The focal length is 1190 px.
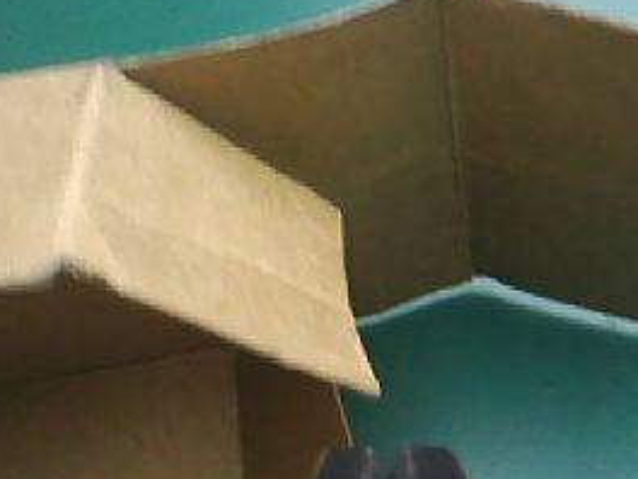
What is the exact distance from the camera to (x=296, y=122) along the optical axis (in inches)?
15.33

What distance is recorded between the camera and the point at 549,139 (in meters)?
0.406

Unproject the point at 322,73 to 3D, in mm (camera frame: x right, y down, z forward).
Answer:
(1, -52, 375)

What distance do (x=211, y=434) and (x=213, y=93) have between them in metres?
0.133

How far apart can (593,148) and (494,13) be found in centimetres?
6.6

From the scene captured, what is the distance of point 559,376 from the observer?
0.470 m

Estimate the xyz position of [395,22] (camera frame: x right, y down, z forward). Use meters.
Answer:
(0.024, -0.067, 0.369)

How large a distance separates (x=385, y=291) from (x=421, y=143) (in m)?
0.087

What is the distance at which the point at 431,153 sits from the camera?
1.389ft

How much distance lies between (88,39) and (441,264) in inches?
9.21

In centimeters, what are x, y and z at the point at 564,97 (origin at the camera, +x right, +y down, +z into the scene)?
(8.0, -4.6, 38.7)

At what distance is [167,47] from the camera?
0.595 metres

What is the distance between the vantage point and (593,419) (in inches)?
18.07

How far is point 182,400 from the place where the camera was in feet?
1.453

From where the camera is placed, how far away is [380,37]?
37.2cm

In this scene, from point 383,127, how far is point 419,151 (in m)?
0.022

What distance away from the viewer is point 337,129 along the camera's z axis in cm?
39.8
